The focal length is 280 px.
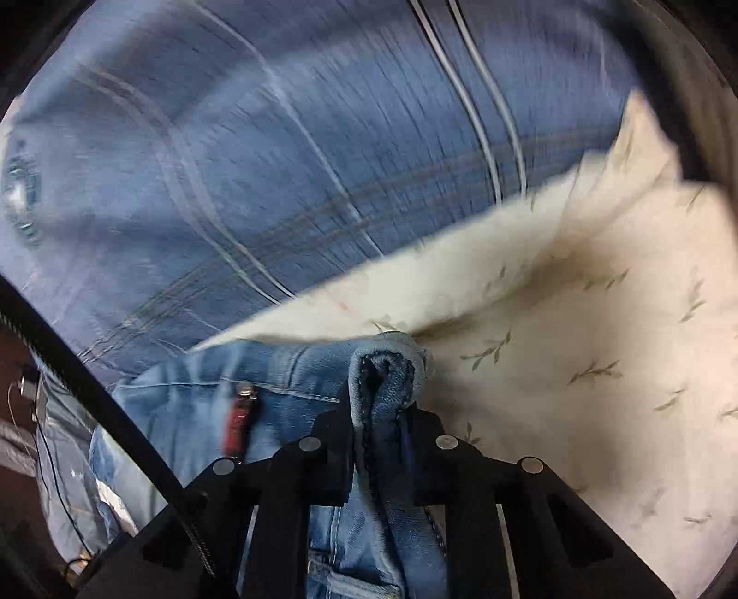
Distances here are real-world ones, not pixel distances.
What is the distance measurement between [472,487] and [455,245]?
12.8cm

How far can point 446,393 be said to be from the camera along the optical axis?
0.446 ft

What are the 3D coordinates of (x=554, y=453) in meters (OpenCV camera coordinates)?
(0.084, 0.065, 0.100)

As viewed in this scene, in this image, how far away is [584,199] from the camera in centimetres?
11.8

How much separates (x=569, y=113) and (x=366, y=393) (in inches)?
7.35

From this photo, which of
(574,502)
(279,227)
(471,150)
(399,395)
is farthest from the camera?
(279,227)

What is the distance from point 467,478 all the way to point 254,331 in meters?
0.18

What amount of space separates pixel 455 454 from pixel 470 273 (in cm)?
10.4

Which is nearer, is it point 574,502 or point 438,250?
point 574,502

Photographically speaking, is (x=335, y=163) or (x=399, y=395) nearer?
(x=399, y=395)

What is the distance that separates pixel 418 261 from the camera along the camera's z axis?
0.541ft

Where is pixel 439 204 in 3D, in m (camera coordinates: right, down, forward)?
(0.039, -0.063, 0.152)

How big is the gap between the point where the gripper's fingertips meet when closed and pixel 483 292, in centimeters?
7.9

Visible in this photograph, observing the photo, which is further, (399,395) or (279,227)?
(279,227)

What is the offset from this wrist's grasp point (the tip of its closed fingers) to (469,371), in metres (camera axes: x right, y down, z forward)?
(0.048, -0.007, 0.007)

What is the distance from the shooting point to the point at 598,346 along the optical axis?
0.359 feet

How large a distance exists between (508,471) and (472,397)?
0.06 m

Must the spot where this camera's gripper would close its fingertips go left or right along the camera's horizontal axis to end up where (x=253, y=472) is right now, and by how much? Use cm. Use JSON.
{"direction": "left", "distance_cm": 3.7}

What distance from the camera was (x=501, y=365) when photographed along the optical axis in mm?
131

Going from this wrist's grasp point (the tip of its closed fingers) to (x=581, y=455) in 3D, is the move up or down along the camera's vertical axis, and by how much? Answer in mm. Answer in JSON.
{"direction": "down", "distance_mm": 29}

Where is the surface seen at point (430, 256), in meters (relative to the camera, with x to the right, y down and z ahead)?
(0.034, -0.033, 0.162)

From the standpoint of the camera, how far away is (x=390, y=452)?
0.10 m

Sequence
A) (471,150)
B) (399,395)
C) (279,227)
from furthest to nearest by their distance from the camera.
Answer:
(279,227) > (471,150) > (399,395)

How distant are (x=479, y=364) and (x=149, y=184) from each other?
8.60 inches

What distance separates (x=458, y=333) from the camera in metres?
0.15

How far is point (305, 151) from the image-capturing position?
0.415 ft

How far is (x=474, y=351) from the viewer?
0.14 m
